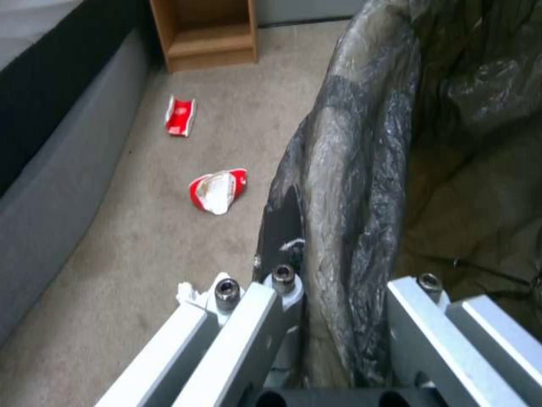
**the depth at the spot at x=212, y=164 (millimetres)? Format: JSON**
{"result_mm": 843}

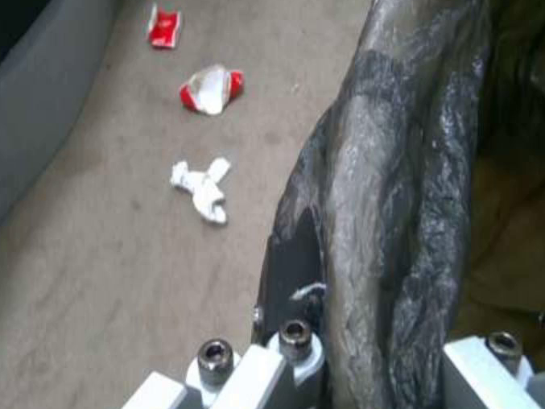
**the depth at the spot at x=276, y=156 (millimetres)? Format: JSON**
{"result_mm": 851}

